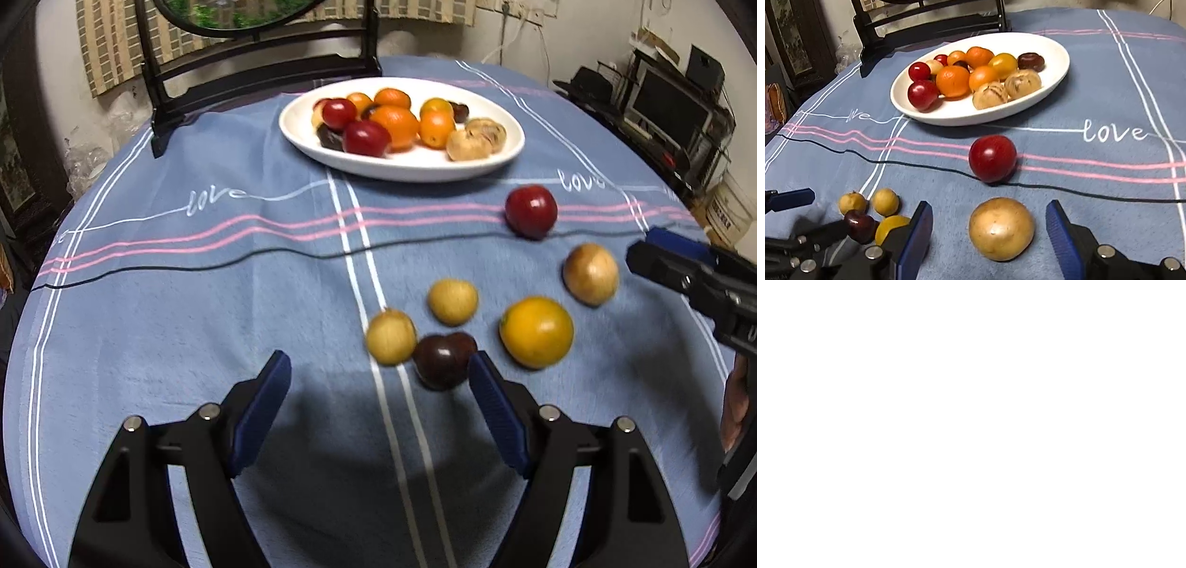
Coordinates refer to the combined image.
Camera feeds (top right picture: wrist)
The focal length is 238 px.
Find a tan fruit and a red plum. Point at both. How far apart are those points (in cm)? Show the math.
Tan fruit: at (1002, 228), depth: about 14.7 cm
Red plum: at (993, 158), depth: about 19.1 cm
Gap in the image plane: about 4.4 cm
Depth gap = 19.1 - 14.7 = 4.4 cm
Distance = sqrt(gap in the image plane^2 + depth gap^2) = sqrt(4.4^2 + 4.4^2) = 6.2 cm
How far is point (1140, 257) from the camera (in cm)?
13.1
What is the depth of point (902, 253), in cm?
7.7
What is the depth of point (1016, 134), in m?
0.248
